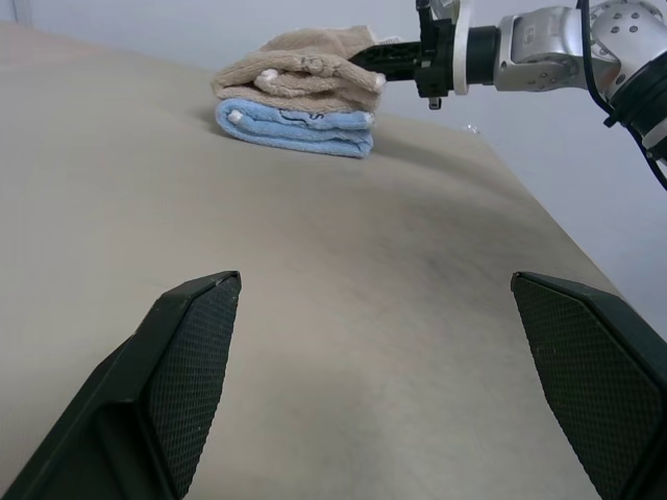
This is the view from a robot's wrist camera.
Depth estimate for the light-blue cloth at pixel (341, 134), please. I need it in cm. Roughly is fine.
Approx. 38 centimetres.
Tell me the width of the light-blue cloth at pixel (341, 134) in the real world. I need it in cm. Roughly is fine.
Approx. 3 centimetres.
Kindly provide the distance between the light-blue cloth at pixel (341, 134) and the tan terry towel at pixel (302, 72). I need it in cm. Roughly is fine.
Approx. 6 centimetres.
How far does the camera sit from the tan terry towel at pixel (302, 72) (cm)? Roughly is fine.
Approx. 37 centimetres.
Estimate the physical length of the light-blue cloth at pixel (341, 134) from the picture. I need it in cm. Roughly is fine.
Approx. 14 centimetres.
